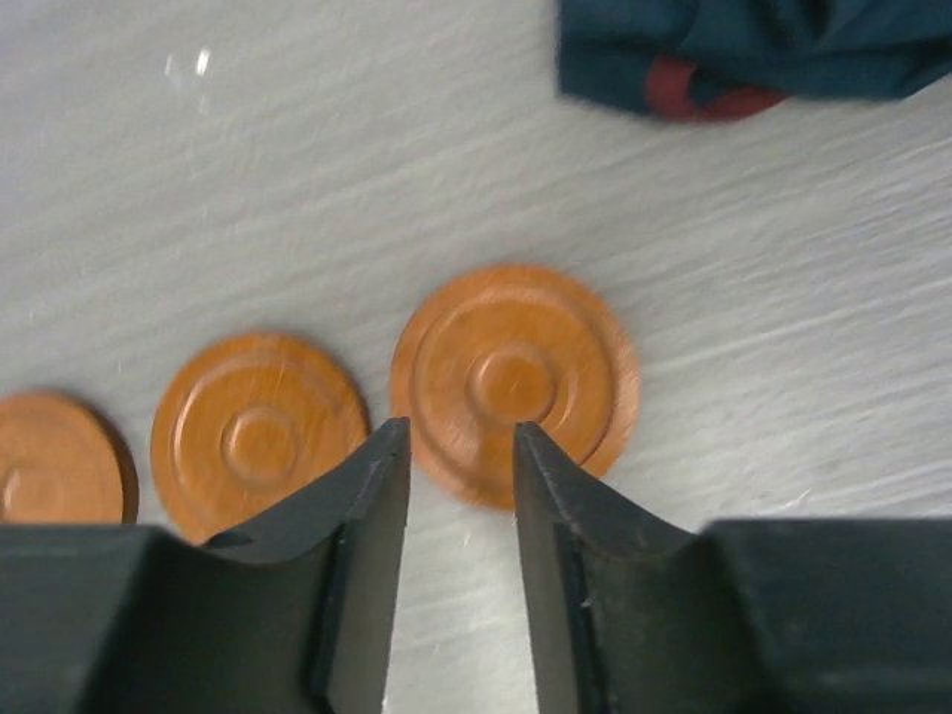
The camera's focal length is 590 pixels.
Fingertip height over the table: 11.8 cm
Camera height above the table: 26.6 cm
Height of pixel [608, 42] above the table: 2.8 cm
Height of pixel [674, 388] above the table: 0.0 cm
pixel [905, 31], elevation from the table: 3.7 cm
